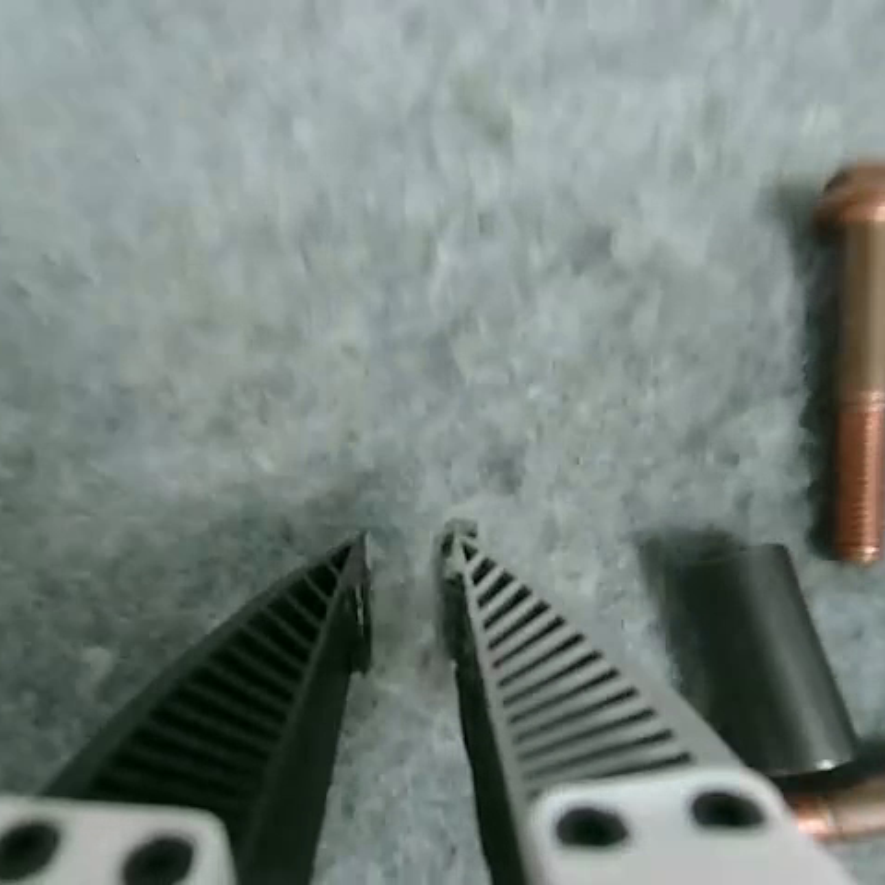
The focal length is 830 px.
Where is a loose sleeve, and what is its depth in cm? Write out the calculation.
Pixel: (756, 655)
Edges: (699, 688), (821, 641)
Span in pixels = √((821 − 699)² + (688 − 641)²) = 131 px
Real span ≈ 2.2 cm
Depth = focal length × real span ÷ span in pixels = 830 × 2.2 ÷ 131 = 13.9 cm
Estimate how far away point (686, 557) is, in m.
0.146
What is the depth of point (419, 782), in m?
0.141
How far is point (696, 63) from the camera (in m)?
0.178
